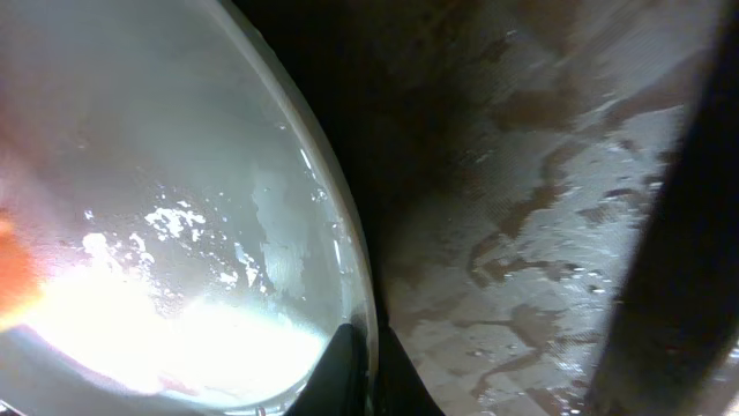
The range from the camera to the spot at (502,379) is one hundred millimetres.
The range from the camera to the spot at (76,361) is one hundred sixty millimetres.
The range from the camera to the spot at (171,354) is one hundred thirty-four millimetres.
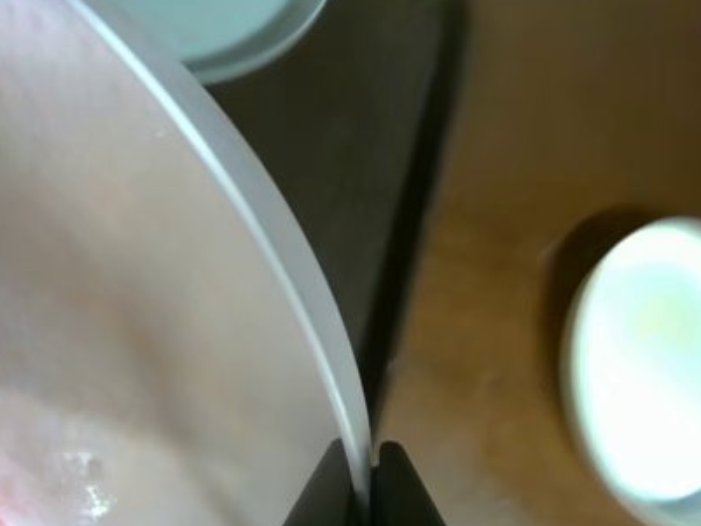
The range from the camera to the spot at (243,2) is two hundred eighty-nine millimetres.
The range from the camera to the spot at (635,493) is three hundred twenty-six millimetres.
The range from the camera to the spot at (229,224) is ninety-eight millimetres.
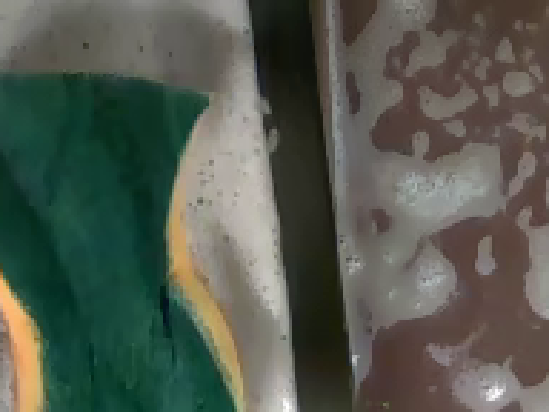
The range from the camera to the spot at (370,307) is two hundred ninety-nine millimetres.
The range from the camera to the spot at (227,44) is two hundred eighty-six millimetres.
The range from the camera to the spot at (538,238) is three hundred fifteen millimetres.
